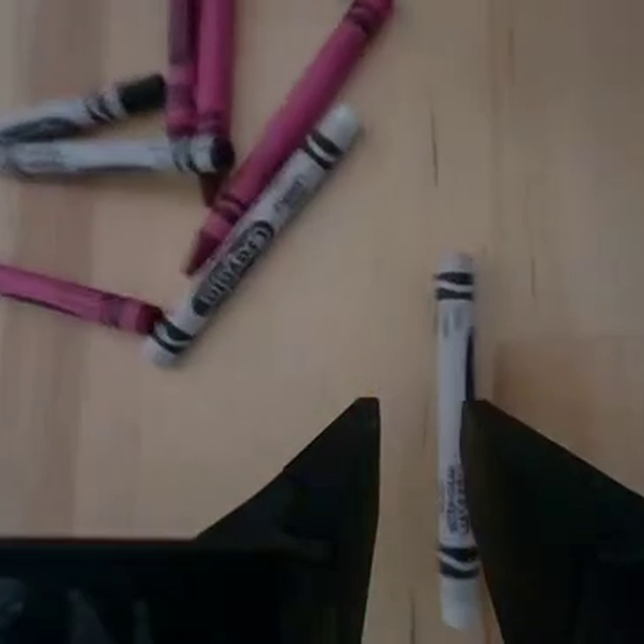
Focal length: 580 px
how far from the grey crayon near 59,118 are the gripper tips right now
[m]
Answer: 0.14 metres
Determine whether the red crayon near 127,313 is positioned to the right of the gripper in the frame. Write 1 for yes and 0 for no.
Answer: 0
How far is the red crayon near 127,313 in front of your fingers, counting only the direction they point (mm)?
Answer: 47 millimetres
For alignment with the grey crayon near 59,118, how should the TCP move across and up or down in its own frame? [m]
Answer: 0.10 metres to the left, 0.06 metres up
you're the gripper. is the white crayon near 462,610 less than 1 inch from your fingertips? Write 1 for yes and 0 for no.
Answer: 0
